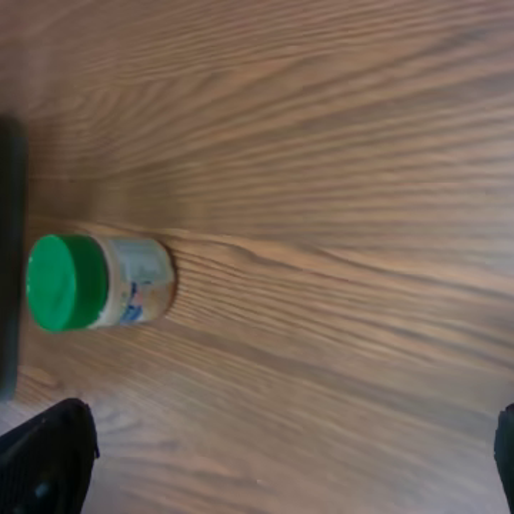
Gripper yanks the green lid sideways, camera view: which way does it go, left or right?
Answer: Right.
Is the jar lost if only the left half of the frame is kept?
Answer: No.
Taking min over x of the image's centre point and the green lid, which would be picked, the object or the centre?
Answer: The object.
Was the camera aimed too far left to have the jar centred?
Answer: No.
